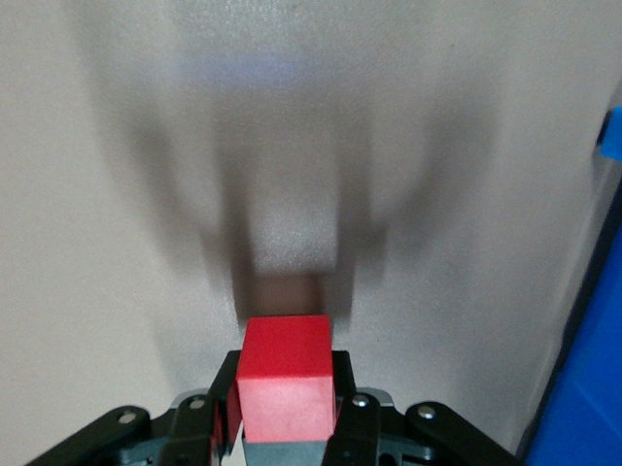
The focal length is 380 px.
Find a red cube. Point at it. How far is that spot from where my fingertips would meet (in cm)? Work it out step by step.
Where the fingertips would meet: pixel (288, 371), depth ~ 16.4 cm
Red cube: pixel (286, 387), depth ~ 13.2 cm
Forward = object depth - fingertip depth = 13.2 - 16.4 = -3.2 cm
Right of the fingertips ~ 0.1 cm
Down from the fingertips ~ -0.6 cm
Total distance = sqrt(forward**2 + right**2 + down**2) = sqrt((-3.2)**2 + 0.1**2 + (-0.6)**2) = 3.3 cm
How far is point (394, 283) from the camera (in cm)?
16.1
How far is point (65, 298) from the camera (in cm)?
16.0
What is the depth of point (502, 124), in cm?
13.3
